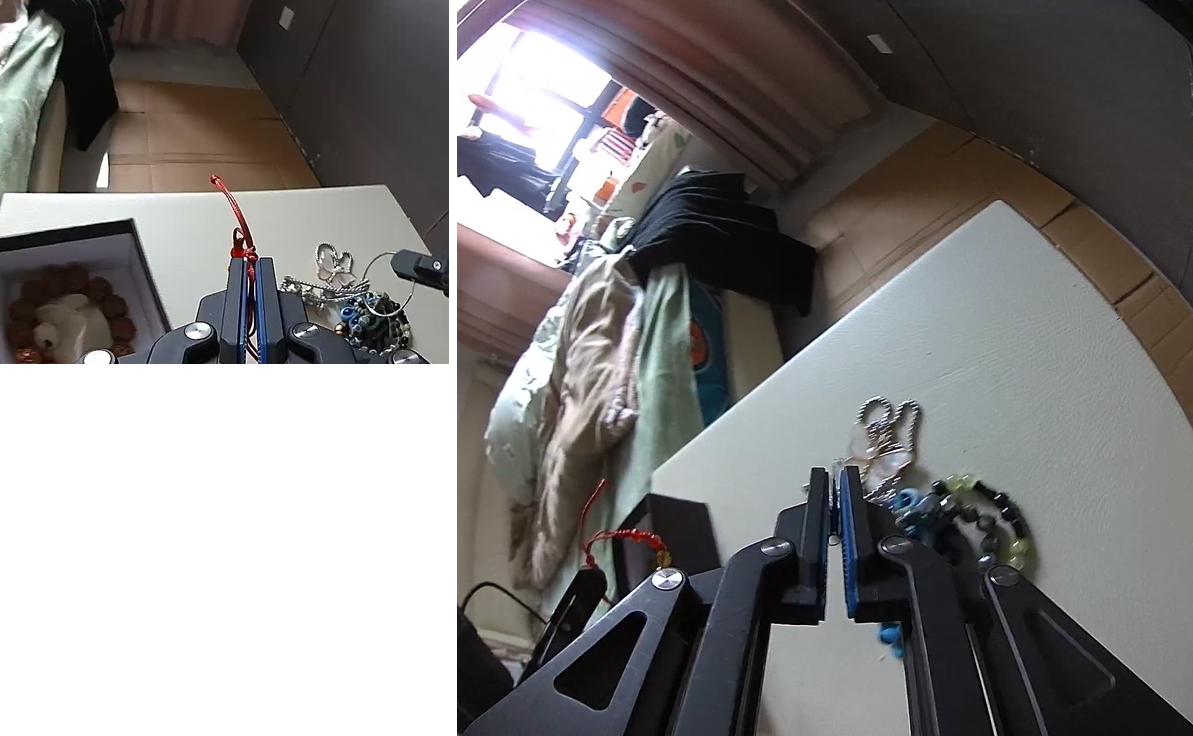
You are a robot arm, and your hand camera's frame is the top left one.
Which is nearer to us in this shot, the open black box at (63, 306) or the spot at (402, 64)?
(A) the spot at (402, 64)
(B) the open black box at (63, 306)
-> (B)
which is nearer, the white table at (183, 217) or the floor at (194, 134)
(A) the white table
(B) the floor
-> (A)
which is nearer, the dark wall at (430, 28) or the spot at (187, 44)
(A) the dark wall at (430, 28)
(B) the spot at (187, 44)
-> (A)
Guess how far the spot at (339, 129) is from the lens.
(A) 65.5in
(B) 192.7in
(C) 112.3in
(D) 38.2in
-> (D)
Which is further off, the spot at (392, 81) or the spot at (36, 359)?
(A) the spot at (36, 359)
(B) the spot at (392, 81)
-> (B)
